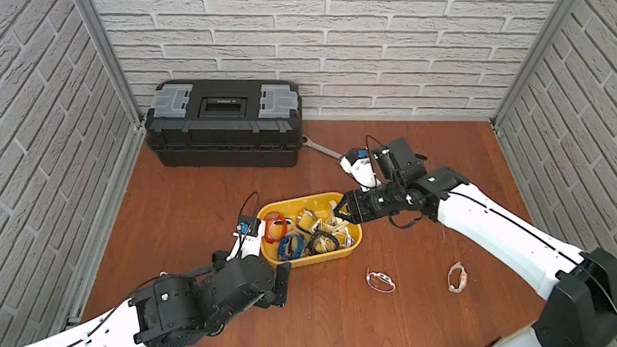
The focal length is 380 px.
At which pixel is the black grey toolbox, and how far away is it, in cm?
(231, 123), 97.8 cm
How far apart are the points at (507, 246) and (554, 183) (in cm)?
64.9
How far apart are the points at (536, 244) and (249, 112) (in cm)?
71.0
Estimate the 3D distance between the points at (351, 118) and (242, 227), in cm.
74.0
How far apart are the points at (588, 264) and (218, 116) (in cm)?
83.4
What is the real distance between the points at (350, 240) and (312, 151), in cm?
33.0
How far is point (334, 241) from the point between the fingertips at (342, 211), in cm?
10.9
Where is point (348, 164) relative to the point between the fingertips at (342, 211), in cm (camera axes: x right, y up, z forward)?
0.6, 10.4, -5.1
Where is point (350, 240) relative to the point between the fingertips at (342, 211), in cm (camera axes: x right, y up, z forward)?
2.9, -8.2, 8.9
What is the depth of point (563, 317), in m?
0.439
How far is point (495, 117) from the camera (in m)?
1.257
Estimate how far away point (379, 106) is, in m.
1.241
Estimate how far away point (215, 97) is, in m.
1.023
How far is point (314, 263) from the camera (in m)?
0.920
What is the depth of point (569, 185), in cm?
94.8
